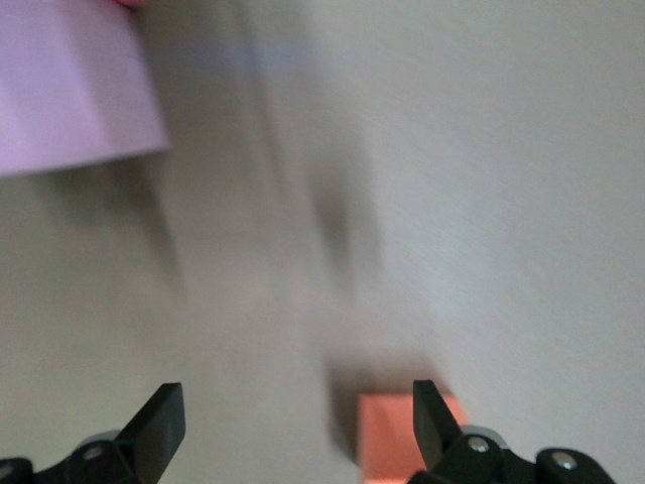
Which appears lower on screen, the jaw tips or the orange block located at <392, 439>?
the orange block located at <392, 439>

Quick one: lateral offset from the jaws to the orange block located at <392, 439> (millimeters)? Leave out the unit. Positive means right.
47

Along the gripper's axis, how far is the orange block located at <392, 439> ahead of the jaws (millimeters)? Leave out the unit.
36

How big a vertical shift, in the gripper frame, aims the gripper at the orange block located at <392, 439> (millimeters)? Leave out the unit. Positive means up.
-49

